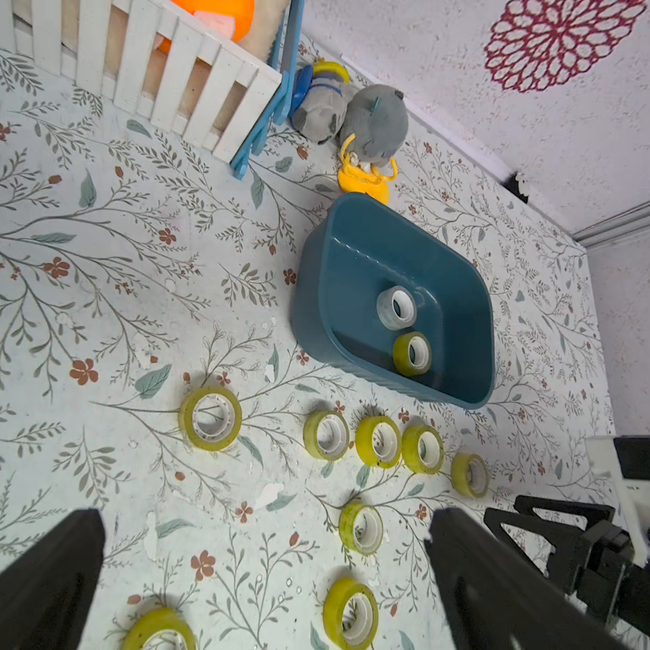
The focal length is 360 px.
1. Suppose the yellow roll at pixel (x=206, y=398) gets towed away from the small pale plush toy at pixel (x=318, y=118). Which side of the yellow roll at pixel (x=206, y=398) is at the back, left or right?
A: right
B: left
A
2. If the screen darkens row by row starting at the bottom, which of the small pale plush toy at pixel (x=318, y=118) or the yellow roll at pixel (x=206, y=398) goes dark first?
A: the small pale plush toy
B: the yellow roll
B
3. Suppose the yellow roll at pixel (x=206, y=398) gets carried past the small pale plush toy at pixel (x=318, y=118) to its far side. Would it go left or right across the image?
A: right
B: left
A
4. If you read the image row by row starting at the top edge, which of the small pale plush toy at pixel (x=318, y=118) or the yellow roll at pixel (x=206, y=398) comes up first?
A: the small pale plush toy
B: the yellow roll
A
